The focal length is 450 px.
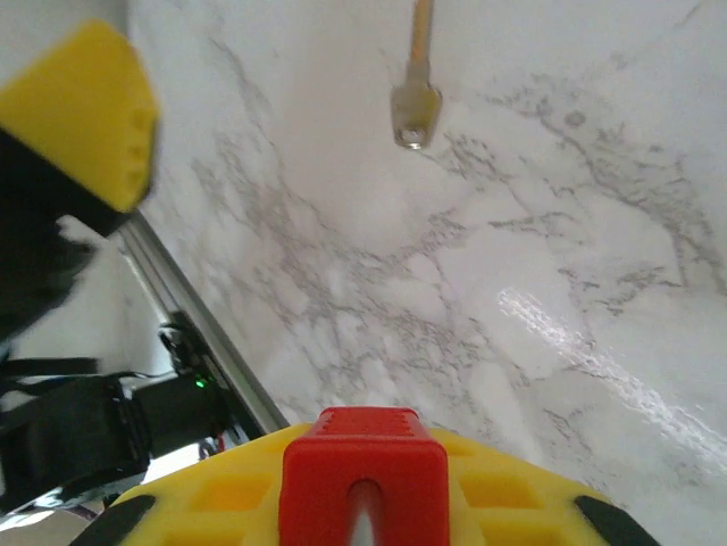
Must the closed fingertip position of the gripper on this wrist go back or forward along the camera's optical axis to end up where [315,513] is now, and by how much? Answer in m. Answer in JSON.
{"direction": "back", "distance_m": 0.037}

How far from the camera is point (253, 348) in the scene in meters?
0.327

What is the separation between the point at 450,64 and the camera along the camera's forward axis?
0.502 ft

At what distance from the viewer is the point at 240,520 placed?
59mm

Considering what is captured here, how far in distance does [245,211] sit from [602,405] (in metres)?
0.235

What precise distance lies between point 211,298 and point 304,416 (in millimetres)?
146

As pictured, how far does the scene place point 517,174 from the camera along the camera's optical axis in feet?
0.464

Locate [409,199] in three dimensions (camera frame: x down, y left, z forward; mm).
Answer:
(-31, -19, 180)

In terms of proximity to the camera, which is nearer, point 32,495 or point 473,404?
point 473,404

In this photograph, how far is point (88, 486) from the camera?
0.994ft

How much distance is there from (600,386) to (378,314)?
0.100 m

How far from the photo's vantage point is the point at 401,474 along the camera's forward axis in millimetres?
56

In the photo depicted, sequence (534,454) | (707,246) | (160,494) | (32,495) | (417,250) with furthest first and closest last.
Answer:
(32,495)
(417,250)
(534,454)
(707,246)
(160,494)

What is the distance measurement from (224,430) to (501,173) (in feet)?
1.091

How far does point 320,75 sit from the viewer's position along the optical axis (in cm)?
20.9

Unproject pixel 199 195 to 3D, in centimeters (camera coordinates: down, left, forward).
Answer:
(-6.5, 13.0, 35.4)

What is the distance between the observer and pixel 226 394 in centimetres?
37.7

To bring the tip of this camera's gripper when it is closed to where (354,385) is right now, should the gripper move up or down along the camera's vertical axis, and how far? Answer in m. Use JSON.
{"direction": "down", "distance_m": 0.021}

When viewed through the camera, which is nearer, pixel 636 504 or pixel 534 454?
pixel 636 504

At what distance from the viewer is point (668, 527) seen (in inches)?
4.94

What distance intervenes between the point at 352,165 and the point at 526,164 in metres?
0.086

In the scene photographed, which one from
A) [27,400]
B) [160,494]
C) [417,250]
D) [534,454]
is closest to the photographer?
[160,494]

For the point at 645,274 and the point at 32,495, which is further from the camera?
the point at 32,495

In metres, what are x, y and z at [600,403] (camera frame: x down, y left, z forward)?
(0.038, -0.072, 0.134)

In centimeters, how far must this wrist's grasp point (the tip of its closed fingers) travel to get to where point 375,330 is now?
12.0

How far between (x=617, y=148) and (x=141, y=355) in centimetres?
66.5

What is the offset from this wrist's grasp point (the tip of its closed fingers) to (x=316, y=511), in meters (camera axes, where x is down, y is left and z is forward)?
(-0.007, 0.006, -0.037)
